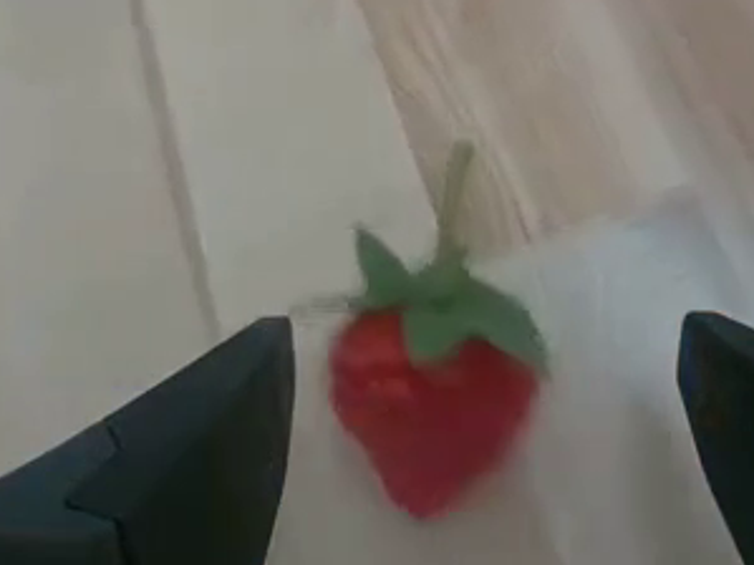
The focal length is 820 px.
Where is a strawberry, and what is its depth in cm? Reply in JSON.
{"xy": [435, 387], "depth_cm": 10.8}
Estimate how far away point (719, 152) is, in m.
0.143
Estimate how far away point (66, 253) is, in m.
0.159
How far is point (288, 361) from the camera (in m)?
0.102
